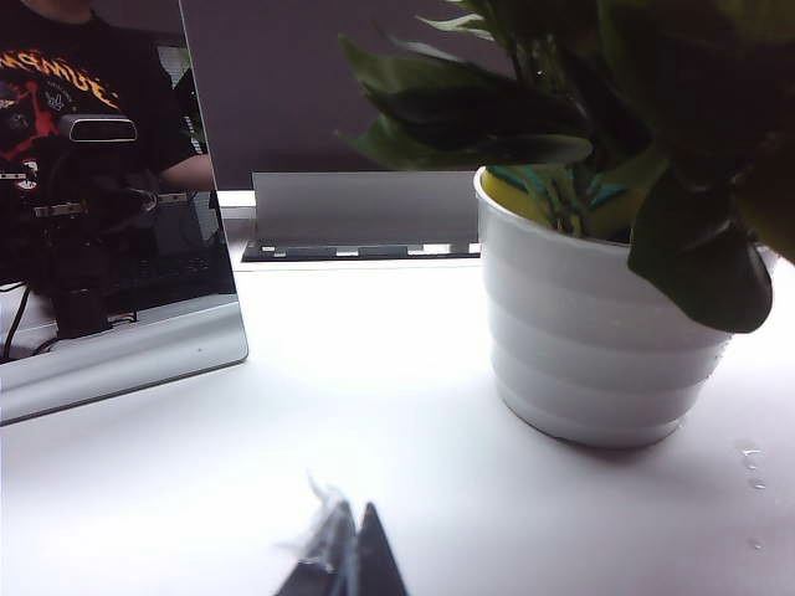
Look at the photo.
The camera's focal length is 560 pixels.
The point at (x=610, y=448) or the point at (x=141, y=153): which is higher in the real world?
point at (x=141, y=153)
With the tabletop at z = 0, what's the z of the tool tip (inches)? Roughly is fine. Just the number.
6
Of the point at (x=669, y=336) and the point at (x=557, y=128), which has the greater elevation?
point at (x=557, y=128)
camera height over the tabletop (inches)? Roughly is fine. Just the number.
9
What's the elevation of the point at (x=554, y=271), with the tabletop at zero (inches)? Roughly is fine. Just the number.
5
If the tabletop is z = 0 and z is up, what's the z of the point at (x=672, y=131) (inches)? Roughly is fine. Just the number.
8
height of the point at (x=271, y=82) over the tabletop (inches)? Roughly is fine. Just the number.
6
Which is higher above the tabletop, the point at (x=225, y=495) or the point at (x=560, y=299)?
point at (x=560, y=299)
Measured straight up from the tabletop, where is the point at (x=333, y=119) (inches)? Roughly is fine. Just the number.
4
